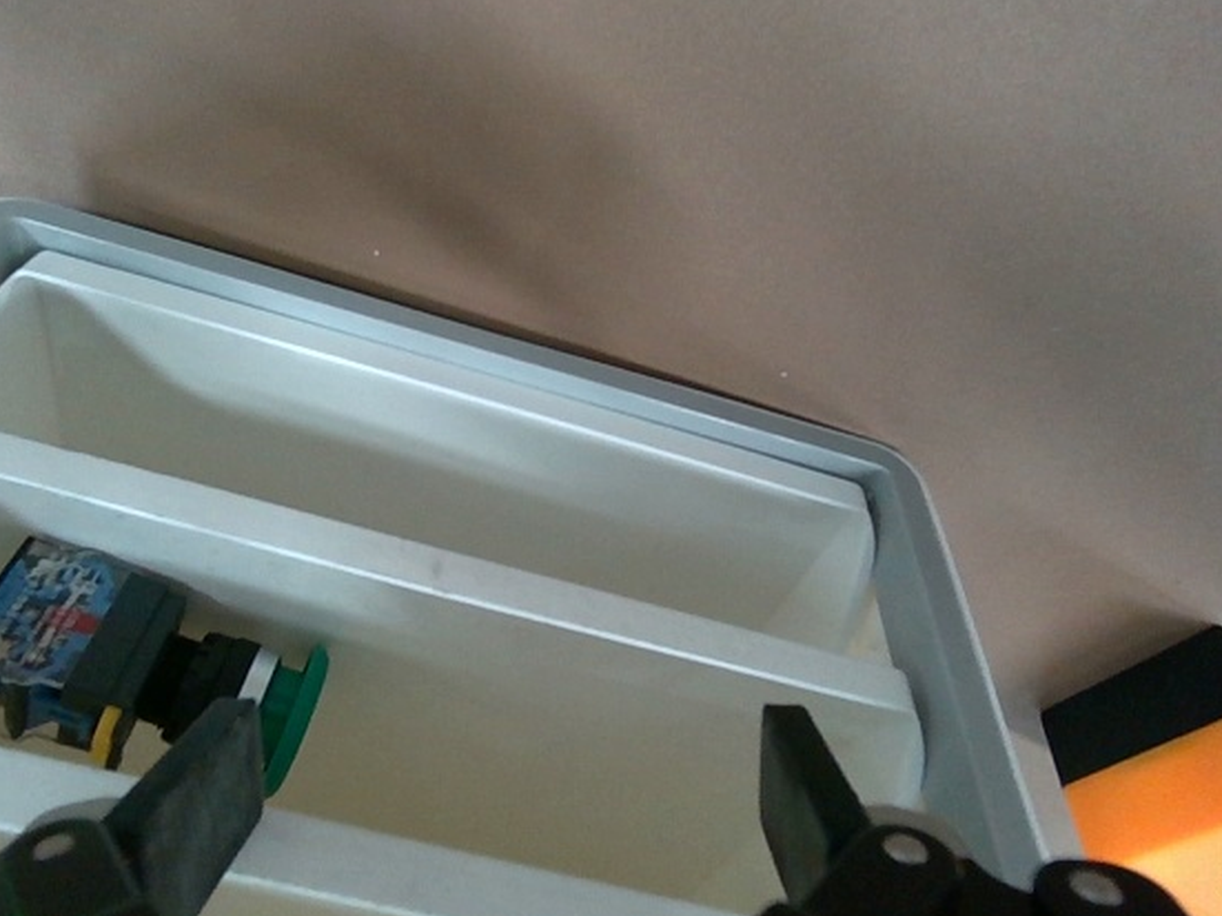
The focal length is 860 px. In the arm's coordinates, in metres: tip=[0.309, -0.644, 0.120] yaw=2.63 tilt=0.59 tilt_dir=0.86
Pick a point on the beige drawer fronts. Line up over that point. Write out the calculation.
Beige drawer fronts: at (444, 562)
Where the gripper would land: (509, 751)
Gap right in the picture ~ -0.022 m
Gap up in the picture ~ 0.005 m
Picture right, in the arm's axes = (cos(yaw), sin(yaw)) = (cos(2.63), sin(2.63)) = (-0.872, 0.490)
Picture up, in the arm's axes = (-sin(yaw), cos(yaw)) = (-0.490, -0.872)
Move = gap right * picture right + gap up * picture up = -0.022 * (-0.872, 0.490) + 0.005 * (-0.490, -0.872) = (0.017, -0.015) m
New position = tip + move = (0.309, -0.644) + (0.017, -0.015) = (0.326, -0.659) m
Length of the move = sqrt(0.017**2 + (-0.015)**2) = 0.023 m
Lined up before the move (within 0.02 m)? 0.023 >= 0.02, so no
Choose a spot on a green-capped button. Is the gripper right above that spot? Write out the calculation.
Green-capped button: at (136, 659)
Where the gripper would land: (509, 751)
Gap right in the picture ~ -0.090 m
Gap up in the picture ~ -0.009 m (as if seen from straight overhead; perspective puts the point's pixel above the landing spot)
Picture right, in the arm's axes = (cos(yaw), sin(yaw)) = (cos(2.63), sin(2.63)) = (-0.872, 0.490)
Picture up, in the arm's axes = (-sin(yaw), cos(yaw)) = (-0.490, -0.872)
Move = gap right * picture right + gap up * picture up = -0.090 * (-0.872, 0.490) + (-0.009) * (-0.490, -0.872) = (0.083, -0.036) m
New position = tip + move = (0.309, -0.644) + (0.083, -0.036) = (0.392, -0.680) m
Length of the move = sqrt(0.083**2 + (-0.036)**2) = 0.090 m
Lined up (within 0.02 m)? 0.090 >= 0.02, so no
